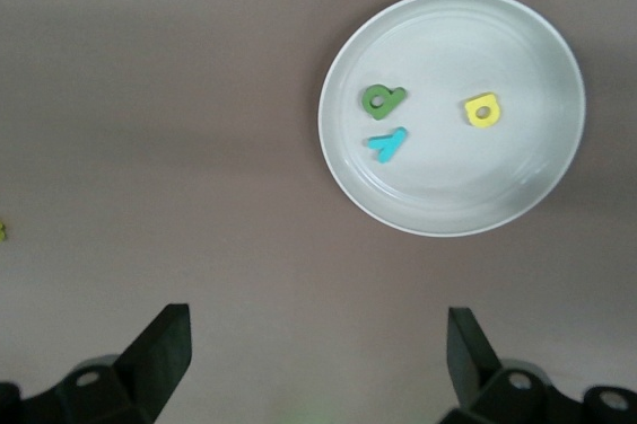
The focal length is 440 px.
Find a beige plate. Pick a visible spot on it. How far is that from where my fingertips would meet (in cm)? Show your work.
Where the fingertips would meet: pixel (323, 316), depth ≈ 16.4 cm
Beige plate: pixel (485, 183), depth ≈ 36.9 cm
Ahead = object depth - fingertip depth = 36.9 - 16.4 = 20.5 cm
Right of the fingertips ≈ 12.3 cm
Down from the fingertips ≈ -3.8 cm
Straight-line distance = sqrt(ahead^2 + right^2 + down^2) = sqrt(20.5^2 + 12.3^2 + (-3.8)^2) = 24.2 cm
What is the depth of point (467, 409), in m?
0.091
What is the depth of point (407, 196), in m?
0.379
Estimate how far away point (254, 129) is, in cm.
37.4
